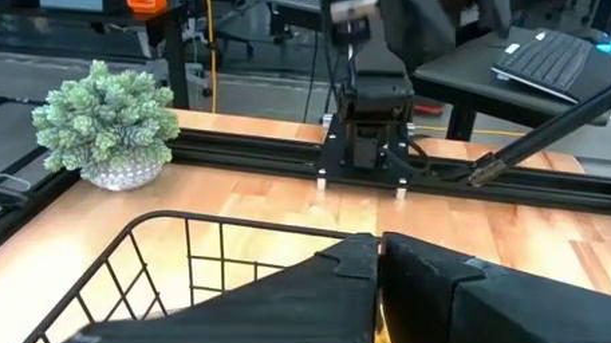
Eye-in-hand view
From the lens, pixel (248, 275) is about 0.458 meters away.
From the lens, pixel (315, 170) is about 0.626 meters away.
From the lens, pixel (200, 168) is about 0.647 meters away.
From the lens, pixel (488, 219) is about 0.565 meters away.
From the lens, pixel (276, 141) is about 0.694 meters away.
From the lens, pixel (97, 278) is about 0.448 meters away.
